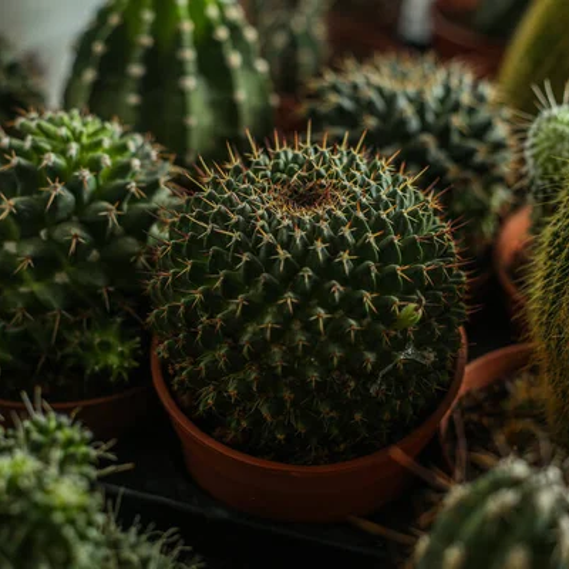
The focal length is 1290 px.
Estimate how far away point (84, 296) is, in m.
0.440
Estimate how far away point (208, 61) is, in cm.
52.6
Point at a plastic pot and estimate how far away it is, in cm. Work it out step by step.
Position in the image: (299, 481)
Opposite edges: (188, 467), (410, 472)
Size in the image = √((410 − 188)² + (472 − 467)²) = 222 px
Physical size ≈ 7.3 cm
Depth = focal length × physical size / size in the image = 1290 × 7.3 / 222 = 42.4 cm
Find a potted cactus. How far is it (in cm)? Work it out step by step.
Position in the image: (306, 330)
Opposite edges: (295, 518), (317, 145)
Size in the image = √((317 − 295)² + (518 − 145)²) = 374 px
Physical size ≈ 11.7 cm
Depth = focal length × physical size / size in the image = 1290 × 11.7 / 374 = 40.4 cm
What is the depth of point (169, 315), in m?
0.405
